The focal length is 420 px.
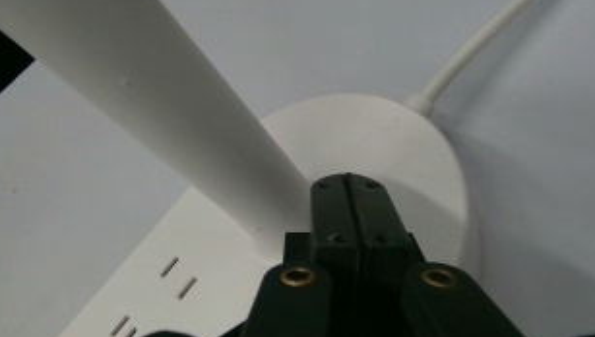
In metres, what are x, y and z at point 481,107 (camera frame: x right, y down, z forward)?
(0.068, -0.022, 0.154)

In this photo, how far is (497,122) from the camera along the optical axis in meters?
0.15

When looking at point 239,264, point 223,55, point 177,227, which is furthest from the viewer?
point 223,55

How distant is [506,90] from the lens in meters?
0.15

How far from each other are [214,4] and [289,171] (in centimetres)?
23.6

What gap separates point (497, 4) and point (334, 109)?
9.2 centimetres

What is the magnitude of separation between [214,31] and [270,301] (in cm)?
25.0

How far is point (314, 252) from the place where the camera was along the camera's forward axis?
0.07 m

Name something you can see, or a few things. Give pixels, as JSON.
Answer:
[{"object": "white cord", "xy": [489, 30]}]

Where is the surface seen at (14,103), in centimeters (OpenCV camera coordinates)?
(-25.3, -5.8, 37.9)

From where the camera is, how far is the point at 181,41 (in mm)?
76

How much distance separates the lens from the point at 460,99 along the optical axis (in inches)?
6.34

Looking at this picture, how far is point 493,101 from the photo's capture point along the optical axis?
153 millimetres

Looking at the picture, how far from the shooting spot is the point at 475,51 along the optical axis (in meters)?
0.16

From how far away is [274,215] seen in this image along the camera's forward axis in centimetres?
10.3

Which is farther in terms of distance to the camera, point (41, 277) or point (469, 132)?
point (41, 277)

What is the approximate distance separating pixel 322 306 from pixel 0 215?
11.66 inches

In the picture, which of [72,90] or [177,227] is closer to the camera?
[177,227]
